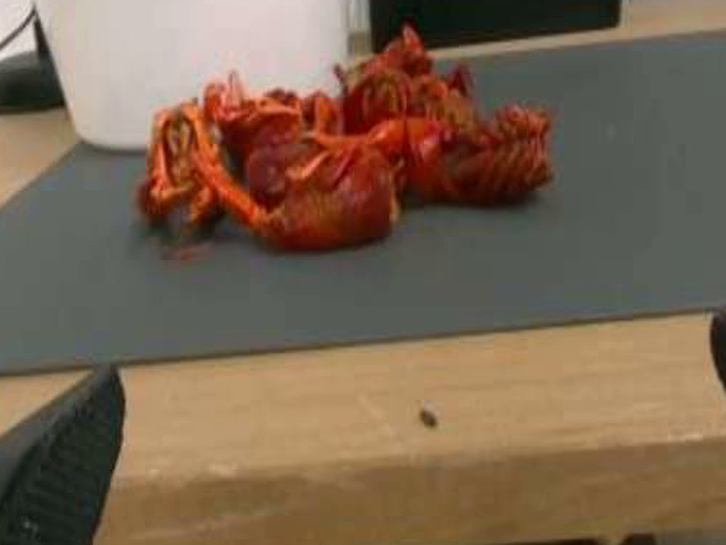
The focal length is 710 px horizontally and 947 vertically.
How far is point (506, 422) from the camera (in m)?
0.181
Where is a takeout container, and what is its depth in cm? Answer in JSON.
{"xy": [148, 16], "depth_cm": 39.4}
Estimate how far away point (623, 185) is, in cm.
30.4
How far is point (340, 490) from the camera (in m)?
0.177
